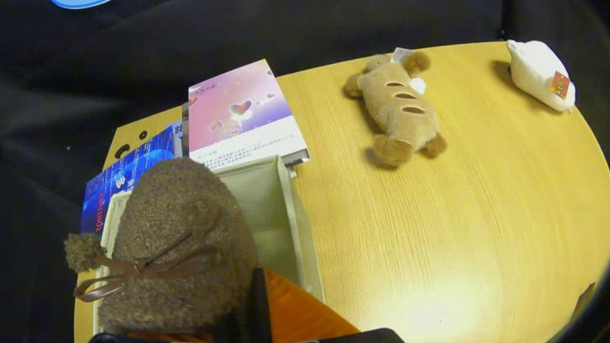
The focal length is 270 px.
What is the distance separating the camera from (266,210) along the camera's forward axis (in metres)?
0.297

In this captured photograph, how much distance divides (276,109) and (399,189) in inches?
8.71

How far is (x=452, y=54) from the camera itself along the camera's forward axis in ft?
1.790

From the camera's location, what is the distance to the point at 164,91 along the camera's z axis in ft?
1.940

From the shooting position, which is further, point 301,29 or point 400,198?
point 301,29

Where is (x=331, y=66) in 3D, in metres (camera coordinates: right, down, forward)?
(0.071, -0.275, 0.588)

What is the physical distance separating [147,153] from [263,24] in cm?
39.6

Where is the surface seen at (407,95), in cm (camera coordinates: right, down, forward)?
(16.7, -13.2, 39.4)

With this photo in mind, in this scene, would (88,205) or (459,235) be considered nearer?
(459,235)

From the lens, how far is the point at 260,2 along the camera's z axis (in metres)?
0.455

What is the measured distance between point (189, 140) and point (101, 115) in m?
0.486

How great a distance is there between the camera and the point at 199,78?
0.582 m

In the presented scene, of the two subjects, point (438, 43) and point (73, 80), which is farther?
point (438, 43)

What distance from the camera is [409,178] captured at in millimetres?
394

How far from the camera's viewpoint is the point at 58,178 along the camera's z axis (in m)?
0.636

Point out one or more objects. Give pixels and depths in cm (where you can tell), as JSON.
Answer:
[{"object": "fuzzy brown shoe", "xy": [179, 244]}, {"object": "bread-shaped plush toy", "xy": [399, 107], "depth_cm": 38.4}, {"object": "glossy pink booklet", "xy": [241, 111], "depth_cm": 38.1}, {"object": "light wood-grain table", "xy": [494, 210]}, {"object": "white plush", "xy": [539, 74]}, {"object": "open storage box", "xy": [299, 219]}]

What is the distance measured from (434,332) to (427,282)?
81 millimetres

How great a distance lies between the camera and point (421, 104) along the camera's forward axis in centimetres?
38.3
